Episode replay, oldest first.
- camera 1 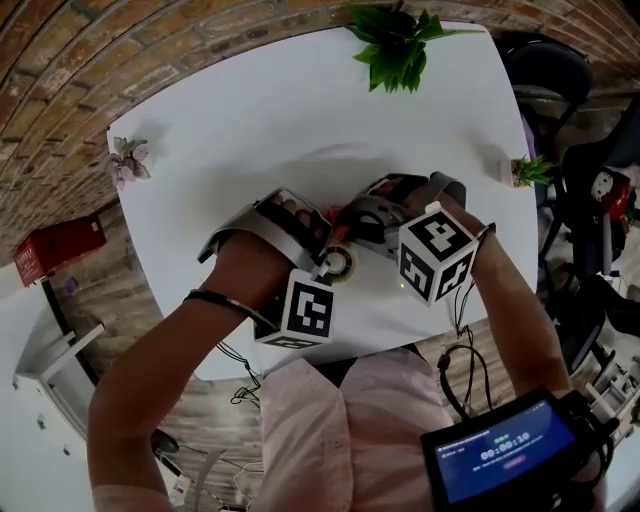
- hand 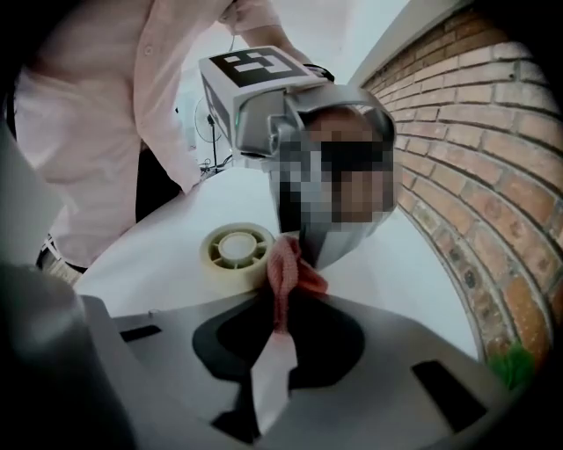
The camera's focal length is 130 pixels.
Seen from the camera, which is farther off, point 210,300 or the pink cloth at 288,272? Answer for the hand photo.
Point 210,300.

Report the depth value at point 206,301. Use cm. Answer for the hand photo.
10.4 cm.

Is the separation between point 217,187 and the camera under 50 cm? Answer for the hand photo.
Yep.

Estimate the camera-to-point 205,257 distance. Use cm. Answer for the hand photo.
9.8 cm.

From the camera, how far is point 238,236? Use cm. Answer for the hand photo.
11.6 cm.

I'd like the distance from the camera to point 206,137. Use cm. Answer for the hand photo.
170.9 cm.

